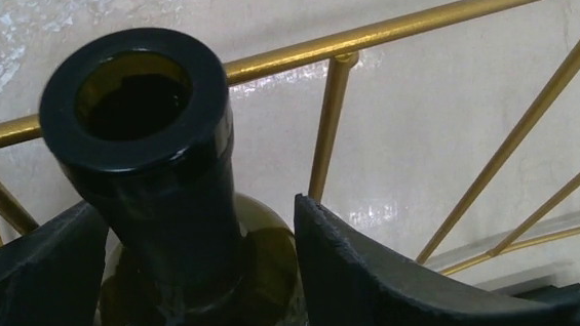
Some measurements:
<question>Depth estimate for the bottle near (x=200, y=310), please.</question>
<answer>0.119 m</answer>
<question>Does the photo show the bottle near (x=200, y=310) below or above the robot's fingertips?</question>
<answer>below</answer>
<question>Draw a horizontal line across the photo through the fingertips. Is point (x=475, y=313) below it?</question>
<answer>yes</answer>
